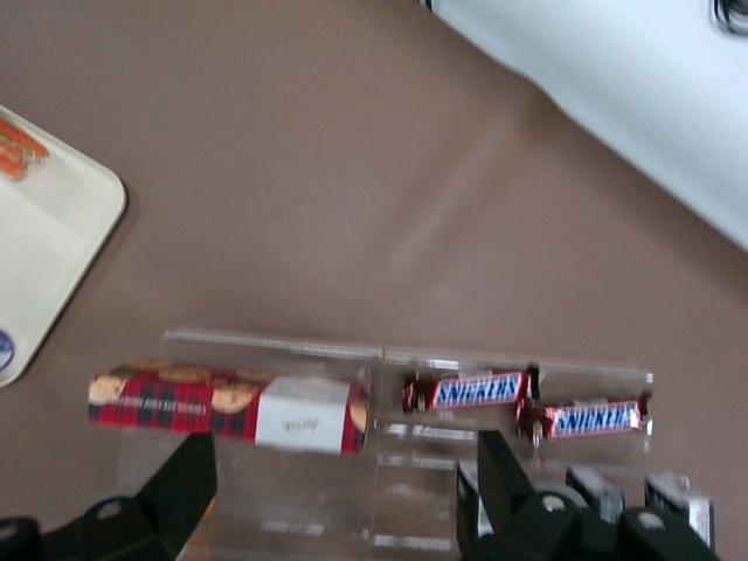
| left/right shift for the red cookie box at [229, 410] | 118 millimetres to the left. |
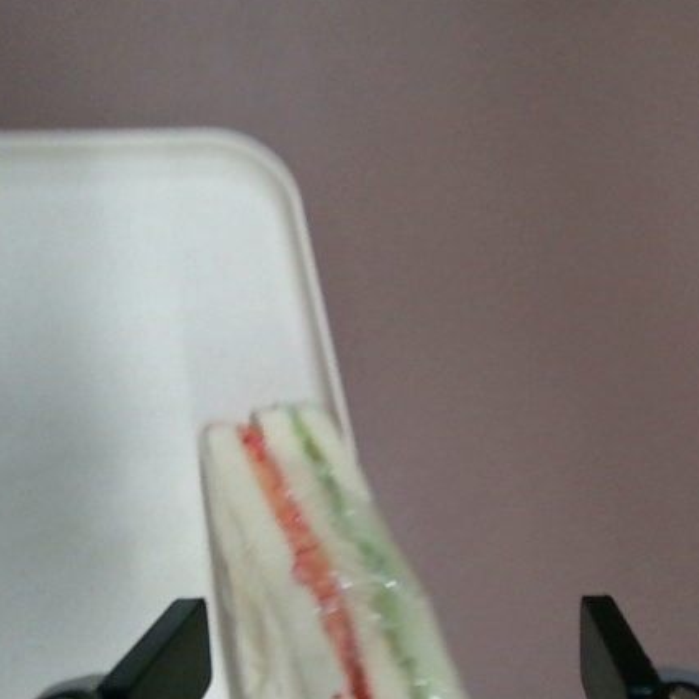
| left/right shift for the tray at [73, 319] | 129 millimetres to the left. |
